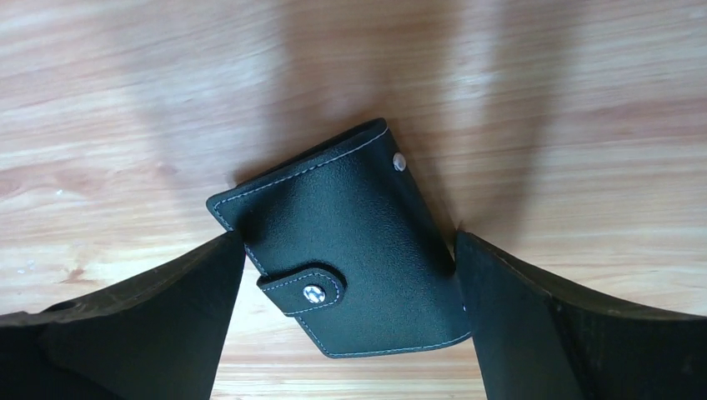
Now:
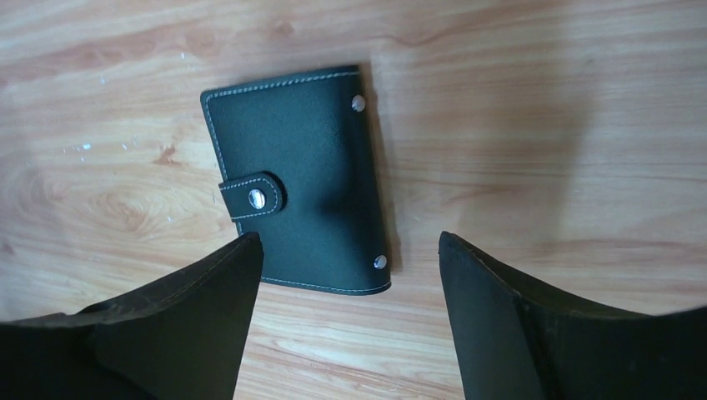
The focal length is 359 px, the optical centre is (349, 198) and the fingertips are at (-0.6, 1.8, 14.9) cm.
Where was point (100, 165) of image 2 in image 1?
[1, 288]
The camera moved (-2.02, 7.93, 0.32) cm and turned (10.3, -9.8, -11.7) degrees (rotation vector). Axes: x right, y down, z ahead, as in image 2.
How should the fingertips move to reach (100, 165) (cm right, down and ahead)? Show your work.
In image 1: (1, 288)
Lens distortion: small
Corrected for the turn = (1, 288) rotated by (-10.3, 9.8, 11.7) degrees = (78, 281)
Parallax in y = 281 - 165 = 116 px
Pixels from centre = 281 - 198 = 83 px
Depth = (focal length × move down - pixels from centre × move ahead) / parallax = (359 × 7.93 - 83 × 0.32) / 116 = (2846.87 - 26.56) / 116 = 2820.31 / 116 = 24.3 cm
Right of the camera ≈ -17.1 cm
Down from the camera ≈ -2.2 cm
Offset = (right, down, depth) - fingertips = (-17.1, -2.2, 24.3) - (-0.6, 1.8, 14.9) = (-16.5, -4.0, 9.4) cm
Would the fingertips close on that exact spot? no
